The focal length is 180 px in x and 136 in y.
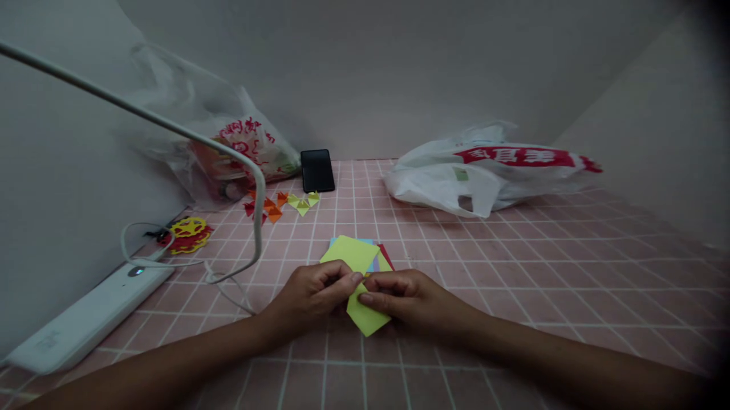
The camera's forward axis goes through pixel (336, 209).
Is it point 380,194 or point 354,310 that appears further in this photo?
point 380,194

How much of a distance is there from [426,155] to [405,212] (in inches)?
6.90

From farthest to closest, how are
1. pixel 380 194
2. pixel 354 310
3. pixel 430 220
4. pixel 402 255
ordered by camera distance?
pixel 380 194 → pixel 430 220 → pixel 402 255 → pixel 354 310

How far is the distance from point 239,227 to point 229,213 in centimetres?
6.6

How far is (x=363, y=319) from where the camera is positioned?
0.620 ft

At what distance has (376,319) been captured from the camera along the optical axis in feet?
0.619

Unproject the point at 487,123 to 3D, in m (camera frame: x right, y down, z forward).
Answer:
(0.366, -0.276, 0.432)

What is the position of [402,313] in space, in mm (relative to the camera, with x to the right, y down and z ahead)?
(63, 134, 170)

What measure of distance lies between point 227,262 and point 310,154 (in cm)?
37.7

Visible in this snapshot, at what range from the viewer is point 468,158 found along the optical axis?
34.8 centimetres

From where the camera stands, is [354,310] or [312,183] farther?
[312,183]

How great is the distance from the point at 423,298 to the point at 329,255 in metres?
0.149

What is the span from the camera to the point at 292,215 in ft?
1.233

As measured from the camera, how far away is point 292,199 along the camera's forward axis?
419 mm

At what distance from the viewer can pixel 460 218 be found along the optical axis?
343mm

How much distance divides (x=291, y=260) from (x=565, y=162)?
46.1cm

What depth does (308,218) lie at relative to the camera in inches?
14.43

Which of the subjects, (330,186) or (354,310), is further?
(330,186)

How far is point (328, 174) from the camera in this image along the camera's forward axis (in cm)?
44.6

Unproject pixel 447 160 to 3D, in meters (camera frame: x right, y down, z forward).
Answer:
(0.228, -0.133, 0.368)

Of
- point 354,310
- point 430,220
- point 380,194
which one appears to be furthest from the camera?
point 380,194

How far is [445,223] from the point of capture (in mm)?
335

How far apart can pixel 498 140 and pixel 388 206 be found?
0.371 meters
